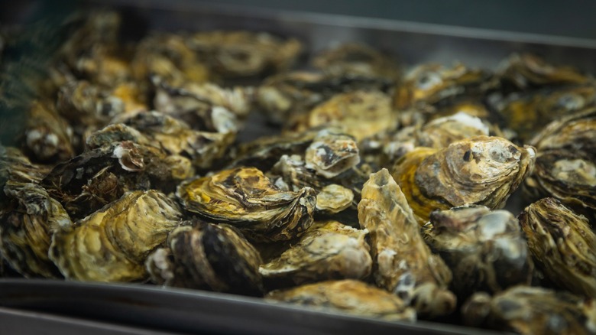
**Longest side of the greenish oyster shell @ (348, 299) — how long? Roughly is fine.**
92 millimetres.

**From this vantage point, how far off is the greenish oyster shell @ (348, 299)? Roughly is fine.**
485 millimetres.

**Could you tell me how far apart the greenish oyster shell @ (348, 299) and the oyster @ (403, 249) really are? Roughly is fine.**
53 millimetres.

